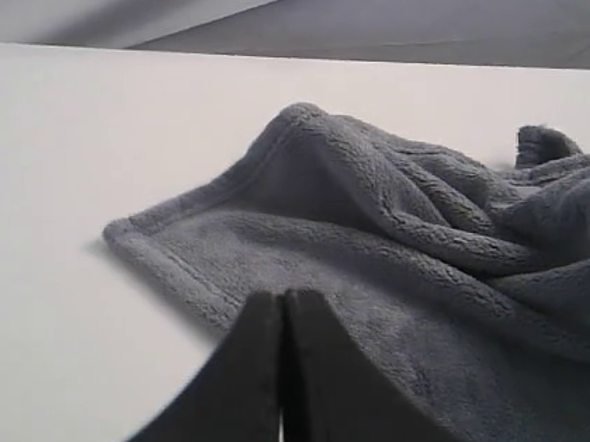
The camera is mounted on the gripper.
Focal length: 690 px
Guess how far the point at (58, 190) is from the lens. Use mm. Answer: 487
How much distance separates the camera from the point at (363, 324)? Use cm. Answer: 37.8
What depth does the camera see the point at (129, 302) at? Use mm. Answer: 395
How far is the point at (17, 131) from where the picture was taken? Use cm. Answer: 55.5
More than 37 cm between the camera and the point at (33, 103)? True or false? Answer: True
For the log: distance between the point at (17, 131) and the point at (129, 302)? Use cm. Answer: 23.9
